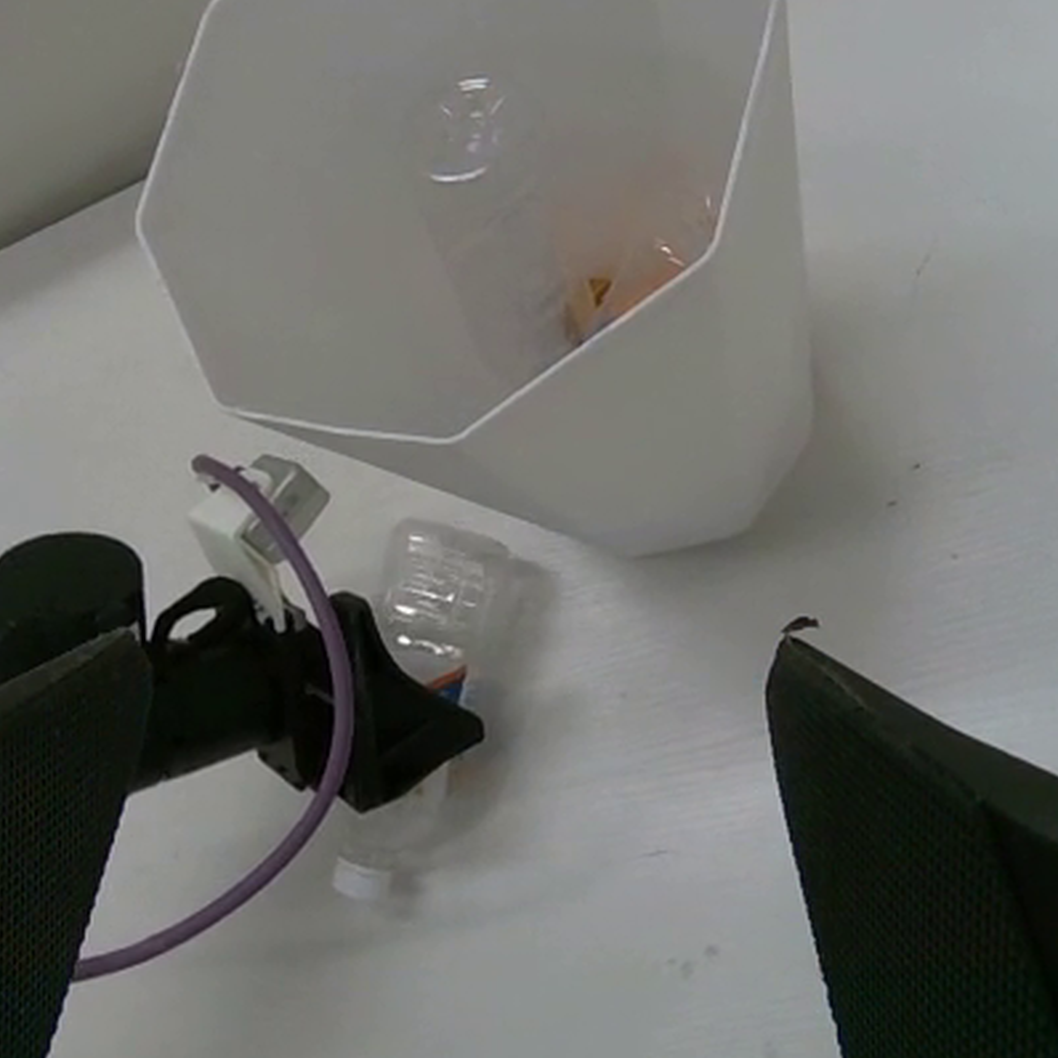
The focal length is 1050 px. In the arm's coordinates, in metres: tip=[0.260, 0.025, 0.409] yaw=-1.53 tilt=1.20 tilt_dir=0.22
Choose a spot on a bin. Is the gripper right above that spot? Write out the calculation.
Bin: pixel (623, 6)
Going straight down, the gripper lands at: (823, 780)
Offset right in the image ≈ -0.024 m
Offset up in the image ≈ 0.276 m
Image right, in the arm's axes = (cos(yaw), sin(yaw)) = (cos(-1.53), sin(-1.53)) = (0.041, -0.999)
Image up, in the arm's axes = (-sin(yaw), cos(yaw)) = (0.999, 0.041)
Move = offset right · image right + offset up · image up = -0.024 · (0.041, -0.999) + 0.276 · (0.999, 0.041) = (0.275, 0.035) m
Goal = tip + move = (0.260, 0.025) + (0.275, 0.035) = (0.535, 0.060) m
Distance to move = √(0.275² + 0.035²) = 0.277 m
Lined up (within 0.02 m)? 0.277 ≥ 0.02, so no
